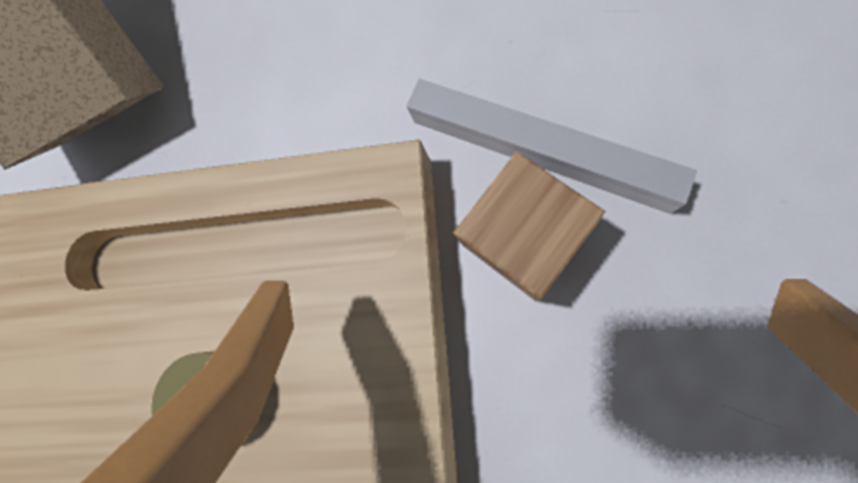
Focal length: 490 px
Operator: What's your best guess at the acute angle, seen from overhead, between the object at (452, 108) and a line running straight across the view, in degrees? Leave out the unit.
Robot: 24
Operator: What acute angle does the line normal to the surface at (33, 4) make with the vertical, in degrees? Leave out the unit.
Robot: 38
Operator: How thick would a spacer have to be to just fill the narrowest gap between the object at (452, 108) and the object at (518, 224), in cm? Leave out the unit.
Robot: 0.5
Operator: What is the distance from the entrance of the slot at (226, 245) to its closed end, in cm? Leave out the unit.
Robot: 0.9
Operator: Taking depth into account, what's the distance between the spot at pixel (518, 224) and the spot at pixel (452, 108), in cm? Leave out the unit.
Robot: 4.0
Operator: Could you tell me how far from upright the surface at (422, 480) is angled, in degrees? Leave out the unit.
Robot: 90
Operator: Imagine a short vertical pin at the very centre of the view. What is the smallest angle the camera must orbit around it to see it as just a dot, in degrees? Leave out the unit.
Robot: 12
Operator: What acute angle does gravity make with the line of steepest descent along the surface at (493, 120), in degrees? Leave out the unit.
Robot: 90
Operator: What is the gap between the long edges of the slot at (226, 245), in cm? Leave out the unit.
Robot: 1.6
